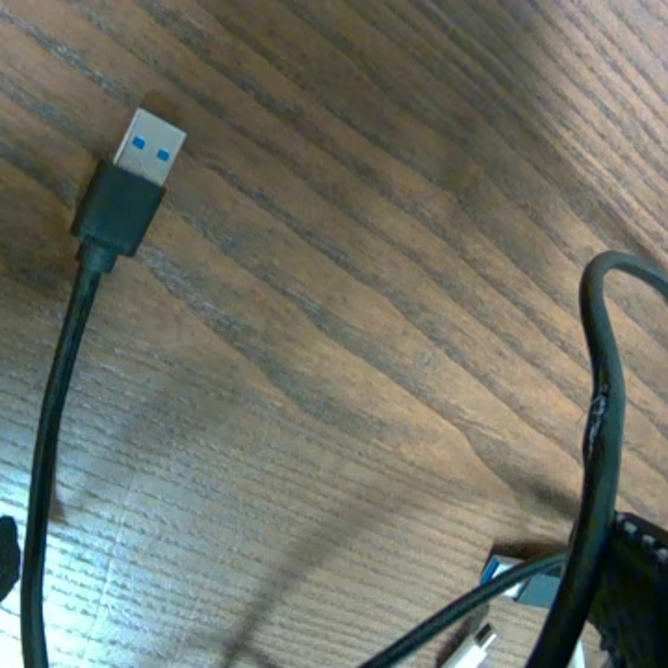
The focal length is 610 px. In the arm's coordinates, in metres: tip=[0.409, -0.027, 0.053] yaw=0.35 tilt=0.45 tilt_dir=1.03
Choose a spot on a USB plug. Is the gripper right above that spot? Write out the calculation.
USB plug: pixel (121, 201)
Spot straight below the gripper: (206, 426)
Gap right in the picture ≈ -0.019 m
Gap up in the picture ≈ 0.055 m
Picture right, in the arm's axes = (cos(yaw), sin(yaw)) = (cos(0.35), sin(0.35)) = (0.939, 0.343)
Picture up, in the arm's axes = (-sin(yaw), cos(yaw)) = (-0.343, 0.939)
Move = gap right × picture right + gap up × picture up = -0.019 × (0.939, 0.343) + 0.055 × (-0.343, 0.939) = (-0.037, 0.045) m
New position = tip + move = (0.409, -0.027) + (-0.037, 0.045) = (0.372, 0.018) m
Distance to move = √((-0.037)² + 0.045²) = 0.058 m
Lined up (within 0.02 m)? 0.058 ≥ 0.02, so no
